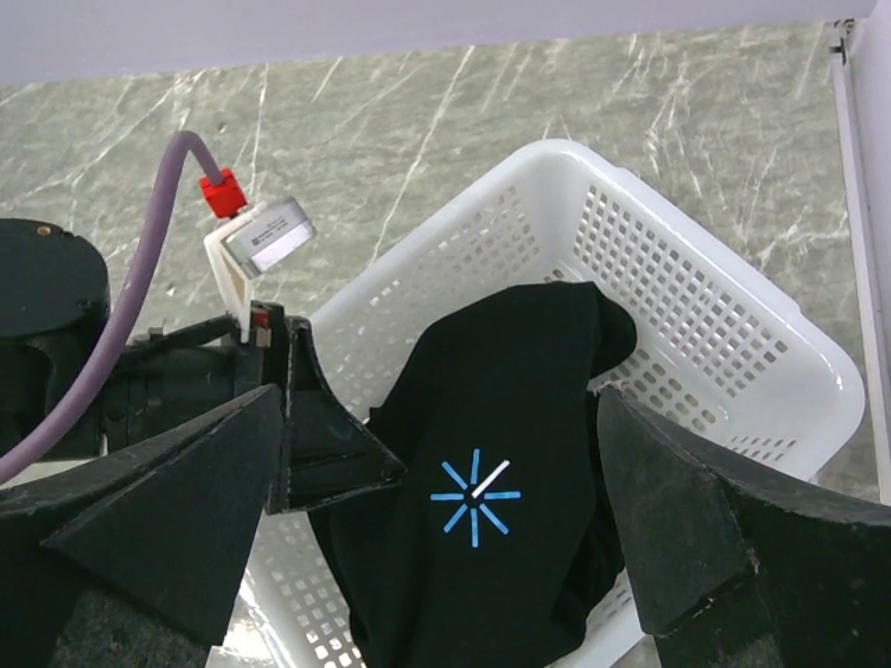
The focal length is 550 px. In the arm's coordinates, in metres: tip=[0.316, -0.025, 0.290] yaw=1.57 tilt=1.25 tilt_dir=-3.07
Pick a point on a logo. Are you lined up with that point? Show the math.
Logo: at (471, 494)
Where the gripper would land if it went straight down: (516, 471)
Error right in the image: about -0.026 m
Error up in the image: about -0.011 m
Image right, in the arm's axes = (cos(yaw), sin(yaw)) = (cos(1.57), sin(1.57)) = (0.001, 1.000)
Image up, in the arm's axes = (-sin(yaw), cos(yaw)) = (-1.000, 0.001)
Move = error right * image right + error up * image up = -0.026 * (0.001, 1.000) + (-0.011) * (-1.000, 0.001) = (0.011, -0.026) m
Goal = tip + move = (0.316, -0.025) + (0.011, -0.026) = (0.327, -0.051) m
Length of the move = sqrt(0.011^2 + (-0.026)^2) = 0.028 m
Lined up (within 0.02 m)? 0.028 >= 0.02, so no
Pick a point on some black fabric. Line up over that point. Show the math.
Black fabric: at (490, 390)
Where the gripper would land if it went straight down: (516, 471)
Error right in the image: about -0.015 m
Error up in the image: about 0.050 m
Image right, in the arm's axes = (cos(yaw), sin(yaw)) = (cos(1.57), sin(1.57)) = (0.001, 1.000)
Image up, in the arm's axes = (-sin(yaw), cos(yaw)) = (-1.000, 0.001)
Move = error right * image right + error up * image up = -0.015 * (0.001, 1.000) + 0.050 * (-1.000, 0.001) = (-0.050, -0.015) m
Goal = tip + move = (0.316, -0.025) + (-0.050, -0.015) = (0.266, -0.040) m
Length of the move = sqrt((-0.050)^2 + (-0.015)^2) = 0.052 m
Lined up before the move (within 0.02 m)? 0.052 >= 0.02, so no
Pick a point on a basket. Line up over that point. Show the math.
Basket: at (731, 362)
Where the gripper would land if it went straight down: (516, 471)
Error right in the image: about 0.136 m
Error up in the image: about 0.075 m
Image right, in the arm's axes = (cos(yaw), sin(yaw)) = (cos(1.57), sin(1.57)) = (0.001, 1.000)
Image up, in the arm's axes = (-sin(yaw), cos(yaw)) = (-1.000, 0.001)
Move = error right * image right + error up * image up = 0.136 * (0.001, 1.000) + 0.075 * (-1.000, 0.001) = (-0.075, 0.136) m
Goal = tip + move = (0.316, -0.025) + (-0.075, 0.136) = (0.241, 0.111) m
Length of the move = sqrt((-0.075)^2 + 0.136^2) = 0.155 m
Lined up before the move (within 0.02 m)? 0.155 >= 0.02, so no
